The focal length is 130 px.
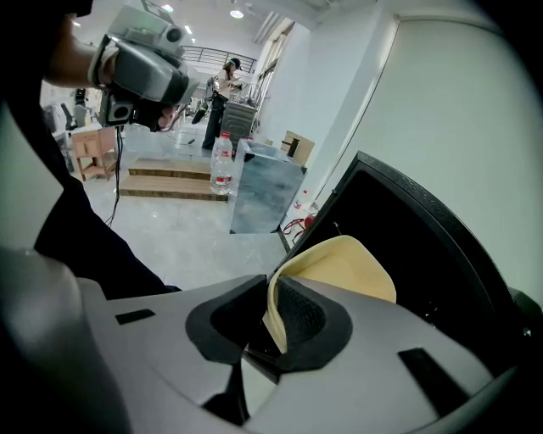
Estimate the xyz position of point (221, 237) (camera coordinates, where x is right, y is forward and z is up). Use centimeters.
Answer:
(-52.9, 124.1, -23.6)

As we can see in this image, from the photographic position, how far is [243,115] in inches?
69.23

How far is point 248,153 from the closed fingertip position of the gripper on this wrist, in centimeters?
87.0

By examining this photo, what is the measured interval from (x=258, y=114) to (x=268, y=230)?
101.99 inches

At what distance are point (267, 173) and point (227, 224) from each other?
0.76 meters

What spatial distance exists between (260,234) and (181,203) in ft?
3.34

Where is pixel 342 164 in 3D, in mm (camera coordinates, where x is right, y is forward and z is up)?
(616, 1023, 451)

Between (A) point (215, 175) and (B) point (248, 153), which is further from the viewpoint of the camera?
(A) point (215, 175)

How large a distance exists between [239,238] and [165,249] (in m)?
0.72

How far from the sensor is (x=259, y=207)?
46.44 inches

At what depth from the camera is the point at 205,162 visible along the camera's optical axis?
5.841ft

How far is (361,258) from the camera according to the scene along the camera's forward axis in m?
0.17

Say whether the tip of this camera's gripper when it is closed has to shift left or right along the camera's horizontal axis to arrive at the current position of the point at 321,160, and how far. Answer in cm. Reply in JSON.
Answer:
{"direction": "right", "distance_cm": 42.7}

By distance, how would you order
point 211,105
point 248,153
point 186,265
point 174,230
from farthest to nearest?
point 211,105, point 174,230, point 186,265, point 248,153

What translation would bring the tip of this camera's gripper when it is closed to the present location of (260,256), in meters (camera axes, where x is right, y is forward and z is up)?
(-0.115, 1.132, -0.364)

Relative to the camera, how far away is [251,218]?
1.25m

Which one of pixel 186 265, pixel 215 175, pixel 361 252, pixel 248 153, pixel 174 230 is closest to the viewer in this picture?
pixel 361 252

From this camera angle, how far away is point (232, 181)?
4.419 ft

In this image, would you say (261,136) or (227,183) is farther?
(261,136)

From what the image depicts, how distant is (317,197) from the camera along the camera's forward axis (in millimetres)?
1300

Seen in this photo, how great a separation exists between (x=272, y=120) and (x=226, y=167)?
3.971ft

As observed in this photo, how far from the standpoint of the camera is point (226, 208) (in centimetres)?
154.6

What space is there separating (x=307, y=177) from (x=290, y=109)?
103.0 centimetres

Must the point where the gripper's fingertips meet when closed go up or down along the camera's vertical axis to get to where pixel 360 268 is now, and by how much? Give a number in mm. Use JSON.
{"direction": "down", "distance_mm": 29}

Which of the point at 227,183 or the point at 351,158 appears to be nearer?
the point at 351,158

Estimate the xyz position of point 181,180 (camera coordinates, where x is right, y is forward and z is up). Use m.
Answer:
(-1.246, 1.497, 0.456)

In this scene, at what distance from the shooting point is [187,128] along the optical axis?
2.74m
